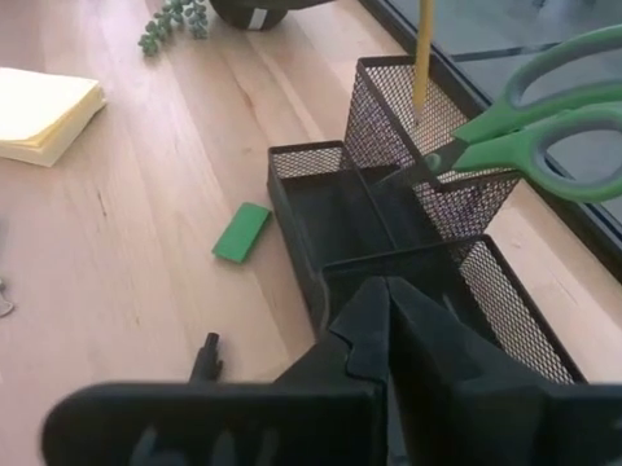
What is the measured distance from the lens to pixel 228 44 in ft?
1.361

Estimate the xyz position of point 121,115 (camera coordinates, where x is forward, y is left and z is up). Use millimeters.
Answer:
(337, 144, 90)

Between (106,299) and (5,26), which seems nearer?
(106,299)

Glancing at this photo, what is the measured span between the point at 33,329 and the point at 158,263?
0.225ft

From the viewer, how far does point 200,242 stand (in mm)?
274

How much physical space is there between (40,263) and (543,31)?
3017mm

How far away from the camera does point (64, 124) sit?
0.302m

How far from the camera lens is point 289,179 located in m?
0.296

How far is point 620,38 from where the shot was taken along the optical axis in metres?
0.160

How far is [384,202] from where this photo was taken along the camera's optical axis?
26.2cm

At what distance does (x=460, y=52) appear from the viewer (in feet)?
7.204

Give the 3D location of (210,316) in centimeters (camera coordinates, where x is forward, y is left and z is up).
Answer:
(24.4, 5.6, -4.7)

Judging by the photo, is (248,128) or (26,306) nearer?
(26,306)

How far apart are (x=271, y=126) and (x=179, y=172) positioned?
0.282ft

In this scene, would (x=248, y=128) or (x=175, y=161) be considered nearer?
(x=175, y=161)

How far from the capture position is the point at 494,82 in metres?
2.054

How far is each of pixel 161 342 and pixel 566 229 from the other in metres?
0.298
